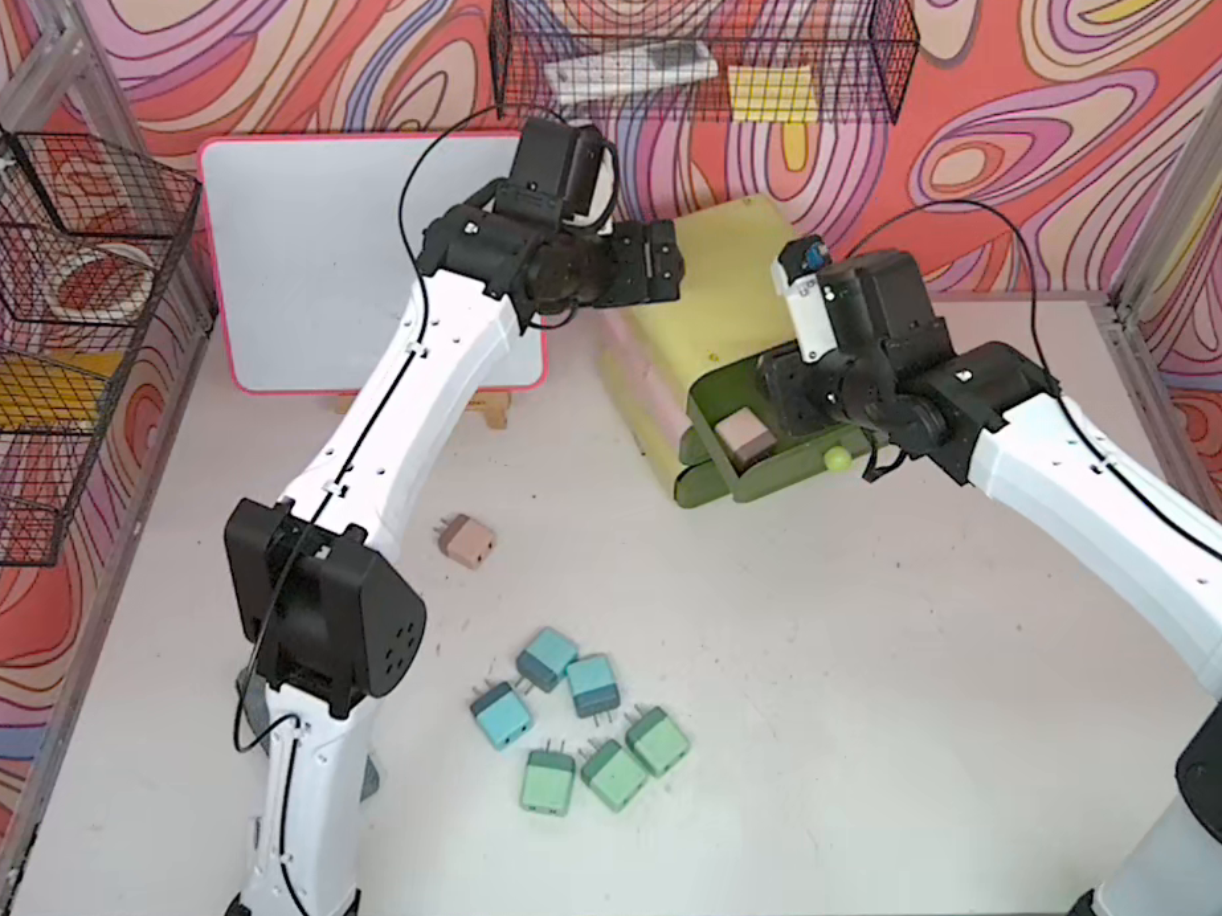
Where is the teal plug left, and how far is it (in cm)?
(498, 708), 87.4 cm
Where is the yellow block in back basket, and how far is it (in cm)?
(759, 88), 92.3 cm
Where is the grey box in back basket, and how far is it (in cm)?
(659, 62), 89.8 cm
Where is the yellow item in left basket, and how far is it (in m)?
(16, 392), 0.728 m
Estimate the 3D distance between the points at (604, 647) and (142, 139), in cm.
73.7
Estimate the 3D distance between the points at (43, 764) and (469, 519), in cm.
45.4
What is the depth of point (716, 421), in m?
0.884
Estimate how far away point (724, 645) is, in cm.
93.6
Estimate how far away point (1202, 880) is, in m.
0.554
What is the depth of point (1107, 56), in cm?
101.8
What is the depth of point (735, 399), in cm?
88.1
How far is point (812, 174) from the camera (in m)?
1.133
